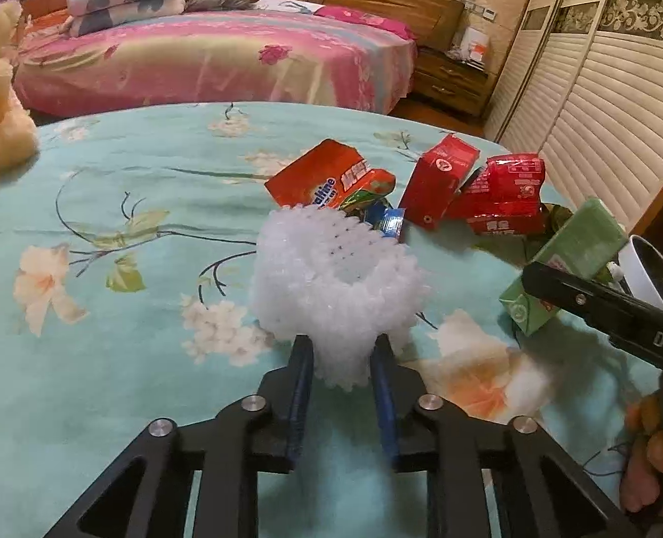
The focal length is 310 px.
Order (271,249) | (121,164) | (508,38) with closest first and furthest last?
(271,249)
(121,164)
(508,38)

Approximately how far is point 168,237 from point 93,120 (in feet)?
0.77

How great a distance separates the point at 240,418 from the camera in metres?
0.07

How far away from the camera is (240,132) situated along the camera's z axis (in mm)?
258

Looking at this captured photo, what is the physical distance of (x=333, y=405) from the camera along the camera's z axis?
126mm

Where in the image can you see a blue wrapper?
(390, 224)

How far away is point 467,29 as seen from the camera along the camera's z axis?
5.150 ft

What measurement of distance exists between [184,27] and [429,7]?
174.5cm

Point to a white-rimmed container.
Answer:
[651, 273]

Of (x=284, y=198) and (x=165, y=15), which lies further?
(x=165, y=15)

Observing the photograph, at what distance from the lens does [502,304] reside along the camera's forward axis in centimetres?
16.9

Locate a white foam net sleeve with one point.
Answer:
[332, 267]

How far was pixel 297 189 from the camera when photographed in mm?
183

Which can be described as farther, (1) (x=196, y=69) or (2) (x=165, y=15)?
(2) (x=165, y=15)

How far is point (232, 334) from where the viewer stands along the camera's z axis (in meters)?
0.14

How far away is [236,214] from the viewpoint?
0.19 metres

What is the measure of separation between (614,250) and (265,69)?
0.63 m

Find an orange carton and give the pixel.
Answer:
(322, 179)

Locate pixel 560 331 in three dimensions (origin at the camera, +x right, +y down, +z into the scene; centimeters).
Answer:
(15.3, 4.3, 17.4)

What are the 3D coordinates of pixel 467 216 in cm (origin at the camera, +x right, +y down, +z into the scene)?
(10.3, -3.9, 22.7)

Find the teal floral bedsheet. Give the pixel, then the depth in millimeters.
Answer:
(134, 181), 192 millimeters

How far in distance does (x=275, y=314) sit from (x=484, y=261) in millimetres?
158
